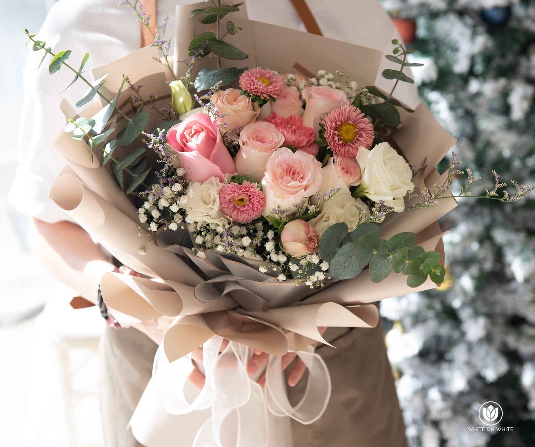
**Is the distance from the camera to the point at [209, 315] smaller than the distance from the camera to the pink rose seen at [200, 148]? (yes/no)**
no

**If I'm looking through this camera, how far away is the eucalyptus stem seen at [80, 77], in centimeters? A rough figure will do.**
60

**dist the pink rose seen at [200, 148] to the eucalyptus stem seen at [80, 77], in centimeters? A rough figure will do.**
15

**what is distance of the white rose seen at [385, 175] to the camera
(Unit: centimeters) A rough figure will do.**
60

